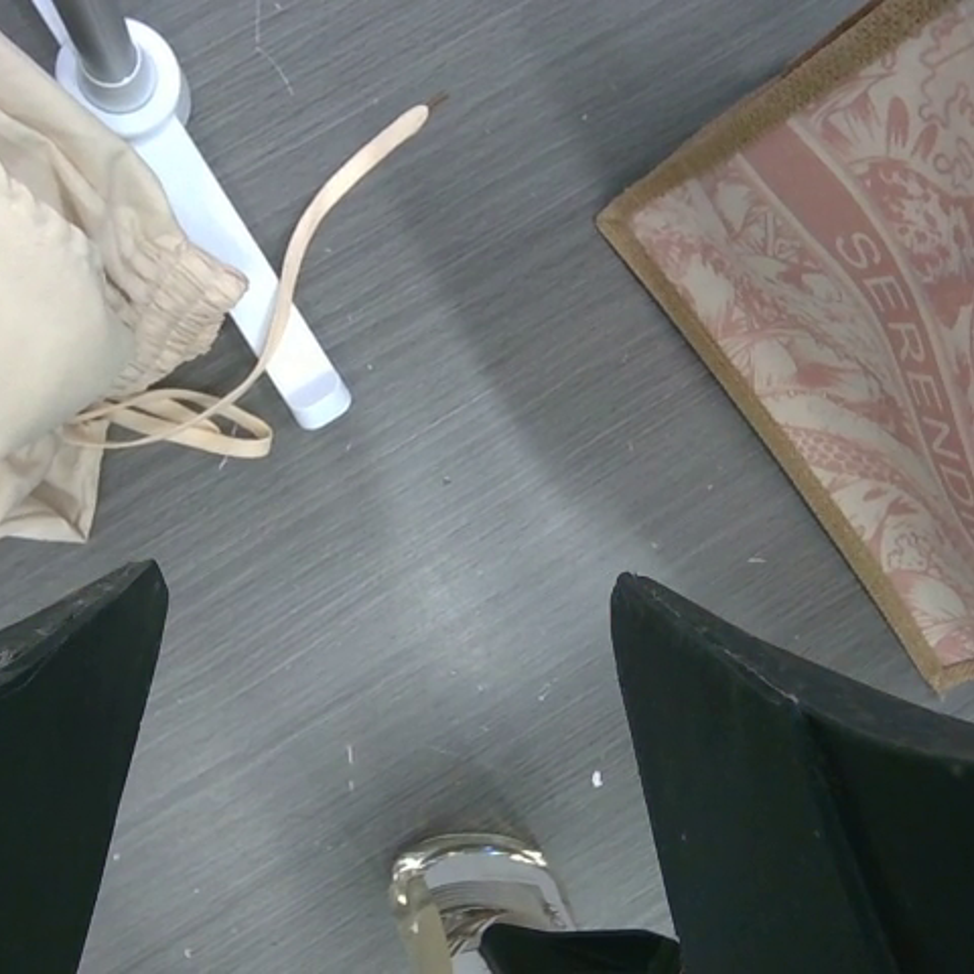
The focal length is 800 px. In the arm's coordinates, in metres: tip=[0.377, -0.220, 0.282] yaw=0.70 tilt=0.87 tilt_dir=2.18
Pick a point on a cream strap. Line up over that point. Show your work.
Cream strap: at (183, 416)
Spot straight below the gripper: (337, 513)
Gap right in the picture ~ -0.077 m
Gap up in the picture ~ 0.048 m
Picture right, in the arm's axes = (cos(yaw), sin(yaw)) = (cos(0.70), sin(0.70)) = (0.765, 0.644)
Picture up, in the arm's axes = (-sin(yaw), cos(yaw)) = (-0.644, 0.765)
Move = gap right * picture right + gap up * picture up = -0.077 * (0.765, 0.644) + 0.048 * (-0.644, 0.765) = (-0.090, -0.013) m
New position = tip + move = (0.377, -0.220) + (-0.090, -0.013) = (0.287, -0.233) m
Length of the move = sqrt((-0.090)**2 + (-0.013)**2) = 0.091 m
Lined up already (within 0.02 m)? 0.091 >= 0.02, so no
